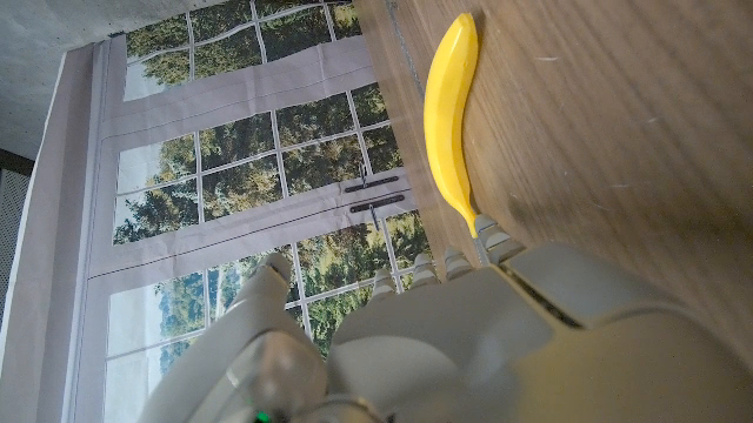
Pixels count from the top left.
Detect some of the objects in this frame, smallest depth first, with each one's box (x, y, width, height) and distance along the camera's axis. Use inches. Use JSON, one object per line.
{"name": "yellow banana", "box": [424, 13, 55, 226], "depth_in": 7.4}
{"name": "window print backdrop", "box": [105, 212, 324, 210], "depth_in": 20.9}
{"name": "window print backdrop", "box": [124, 0, 237, 101], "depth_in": 29.4}

